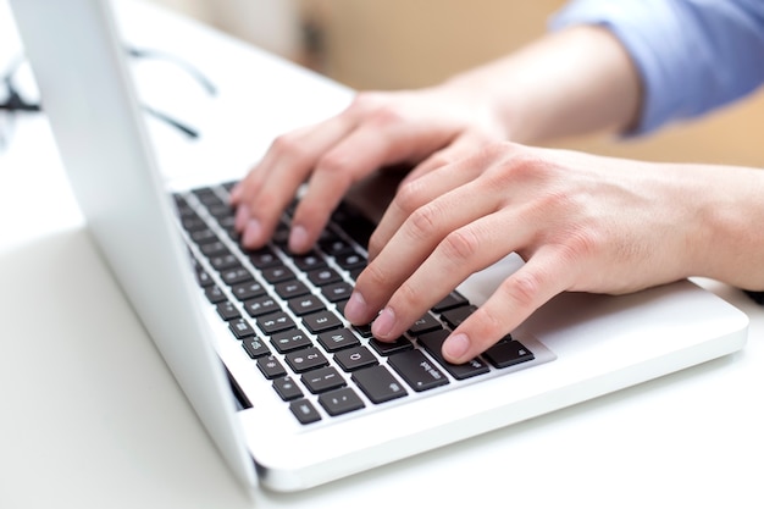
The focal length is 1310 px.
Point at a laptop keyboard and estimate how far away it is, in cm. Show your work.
Position in the image: (315, 317)
Edge pixels: (178, 215), (474, 379)
Span in the image = √((474 − 178)² + (379 − 215)²) = 338 px
Physical span ≈ 16.1 cm
Depth = focal length × physical span / span in the image = 1310 × 16.1 / 338 = 62.4 cm
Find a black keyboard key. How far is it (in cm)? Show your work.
Position in the image: (452, 369)
Edge pixels: (420, 336), (483, 374)
Span in the image = √((483 − 420)² + (374 − 336)²) = 74 px
Physical span ≈ 3.3 cm
Depth = focal length × physical span / span in the image = 1310 × 3.3 / 74 = 58.4 cm
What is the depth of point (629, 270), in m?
0.615
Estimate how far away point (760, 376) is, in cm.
59.0
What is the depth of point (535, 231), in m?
0.620
